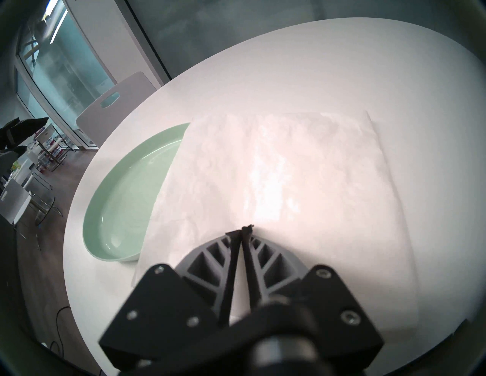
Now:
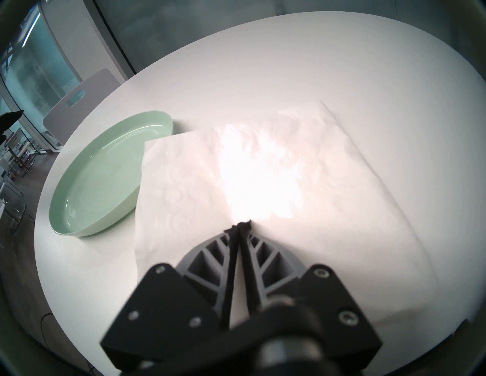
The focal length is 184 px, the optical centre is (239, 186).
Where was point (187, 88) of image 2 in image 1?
[231, 98]
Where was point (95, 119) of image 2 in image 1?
[133, 125]
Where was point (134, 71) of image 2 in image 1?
[169, 76]
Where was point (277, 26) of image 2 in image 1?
[320, 32]
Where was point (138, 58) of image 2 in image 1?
[173, 62]
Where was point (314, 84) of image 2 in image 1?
[380, 100]
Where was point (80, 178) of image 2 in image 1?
[119, 189]
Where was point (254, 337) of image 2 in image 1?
on the gripper
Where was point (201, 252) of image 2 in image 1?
on the gripper
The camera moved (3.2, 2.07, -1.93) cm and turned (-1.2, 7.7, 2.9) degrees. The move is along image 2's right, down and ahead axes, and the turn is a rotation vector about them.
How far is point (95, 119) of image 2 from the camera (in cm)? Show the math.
Match in image 1: (133, 125)
Lens distortion: too large to triangulate
Depth by eye ~ 40.1 cm
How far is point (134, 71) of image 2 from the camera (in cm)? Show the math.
Match in image 1: (169, 76)
Lens distortion: too large to triangulate
Depth by eye ~ 109.6 cm
